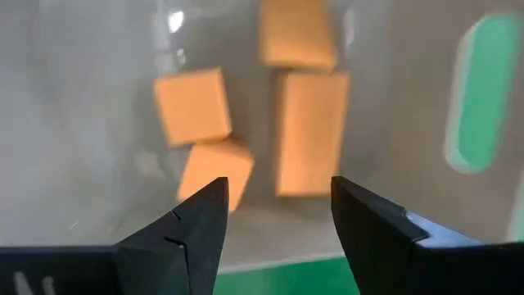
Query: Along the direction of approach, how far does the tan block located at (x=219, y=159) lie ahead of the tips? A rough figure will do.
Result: 1 centimeter.
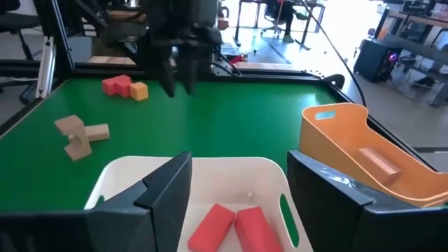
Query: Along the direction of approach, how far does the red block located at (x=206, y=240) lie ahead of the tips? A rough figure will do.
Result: 8 centimeters.
